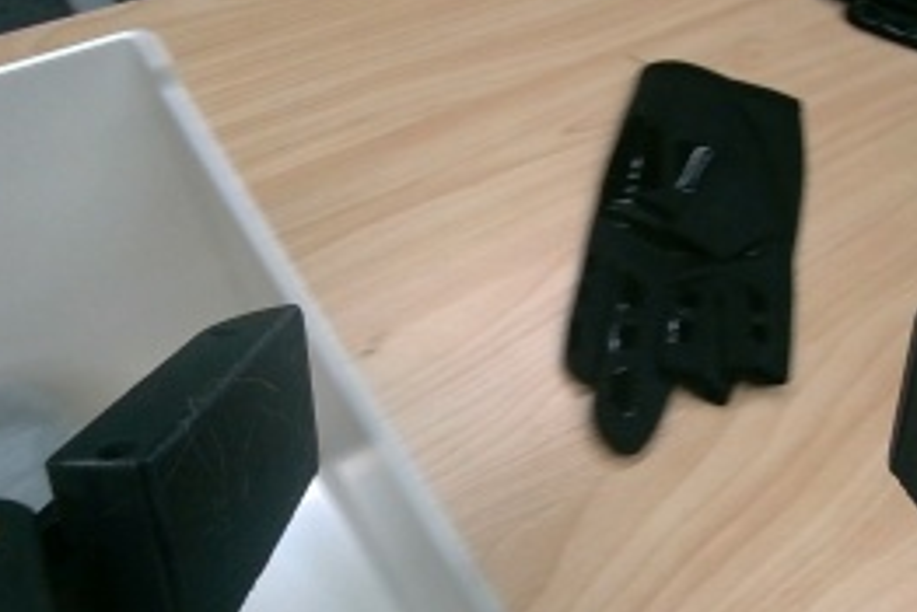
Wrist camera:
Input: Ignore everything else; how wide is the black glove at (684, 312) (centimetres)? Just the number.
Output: 9.1
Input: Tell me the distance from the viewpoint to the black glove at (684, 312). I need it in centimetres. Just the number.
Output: 32.3
